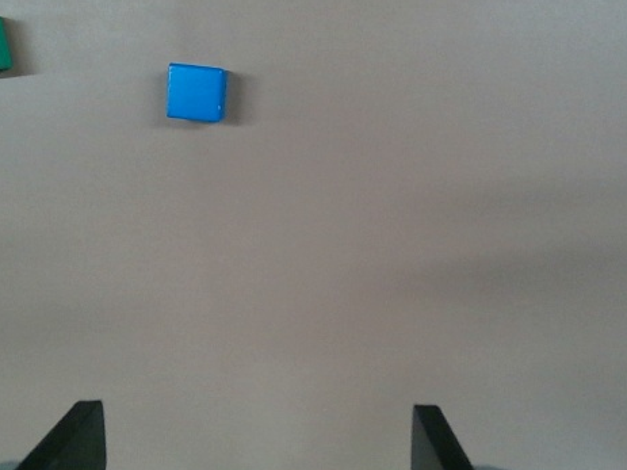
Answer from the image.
Query: i need the depth for the surface at (85, 176)
Result: About 54.2cm.
Query: Which is the more faraway one, the surface at (56, 417) or the surface at (519, 52)?
Result: The surface at (56, 417) is further.
Query: camera to the surface at (392, 263) distance pls
Result: Close to 58.0cm.
Query: I need to know: is the surface at (213, 169) over 100cm from the camera?
Result: No
